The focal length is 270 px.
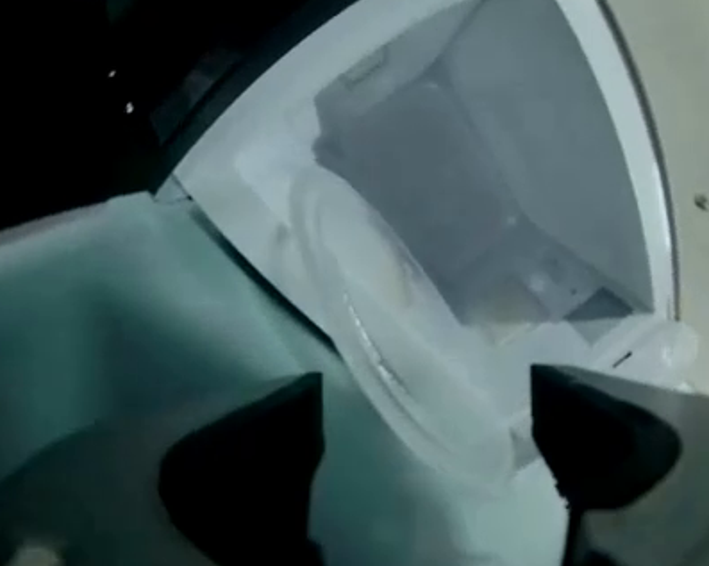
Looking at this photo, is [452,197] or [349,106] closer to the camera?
[349,106]

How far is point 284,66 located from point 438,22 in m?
0.141

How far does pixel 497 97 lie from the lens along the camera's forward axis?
190 millimetres

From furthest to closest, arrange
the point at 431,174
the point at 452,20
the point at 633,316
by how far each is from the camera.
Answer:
the point at 431,174 → the point at 633,316 → the point at 452,20

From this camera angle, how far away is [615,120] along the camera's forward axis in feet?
0.277

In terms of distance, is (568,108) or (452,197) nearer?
(568,108)

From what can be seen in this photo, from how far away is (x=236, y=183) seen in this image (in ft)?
0.420

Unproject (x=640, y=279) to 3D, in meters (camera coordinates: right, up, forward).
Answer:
(0.227, -0.007, 0.144)

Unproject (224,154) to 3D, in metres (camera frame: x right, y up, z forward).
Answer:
(-0.064, 0.058, 0.117)

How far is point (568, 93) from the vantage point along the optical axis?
10.4 centimetres

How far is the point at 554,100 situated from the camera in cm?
12.2

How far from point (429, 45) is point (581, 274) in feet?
0.972

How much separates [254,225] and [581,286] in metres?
0.312

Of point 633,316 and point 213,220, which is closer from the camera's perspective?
point 213,220

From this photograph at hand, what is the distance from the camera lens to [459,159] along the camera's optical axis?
340mm

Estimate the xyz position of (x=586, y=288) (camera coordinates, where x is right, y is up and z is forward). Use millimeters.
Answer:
(245, -14, 224)

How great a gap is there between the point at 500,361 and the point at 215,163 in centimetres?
30.5

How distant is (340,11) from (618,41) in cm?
14.5

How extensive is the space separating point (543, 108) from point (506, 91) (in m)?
0.049

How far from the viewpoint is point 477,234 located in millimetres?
395

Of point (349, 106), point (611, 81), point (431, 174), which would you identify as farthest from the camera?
point (431, 174)

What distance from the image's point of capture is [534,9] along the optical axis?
0.075 metres

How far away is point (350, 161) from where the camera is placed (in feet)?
1.199
